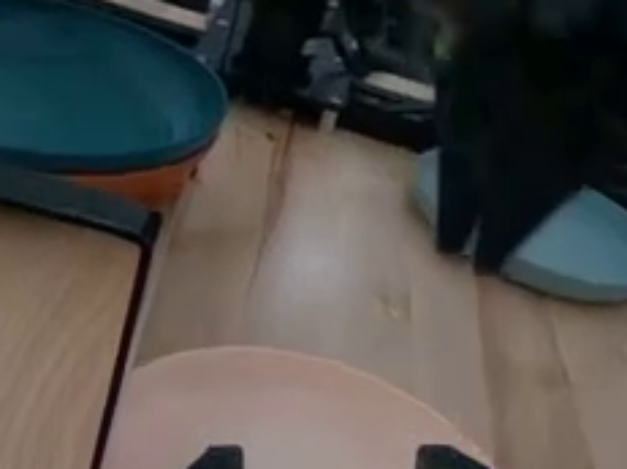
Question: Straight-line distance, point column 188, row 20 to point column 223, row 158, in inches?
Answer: ~9.8 inches

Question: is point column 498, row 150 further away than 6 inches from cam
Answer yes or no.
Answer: yes

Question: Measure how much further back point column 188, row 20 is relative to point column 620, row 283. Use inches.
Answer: Point column 188, row 20 is farther by 7.6 inches.

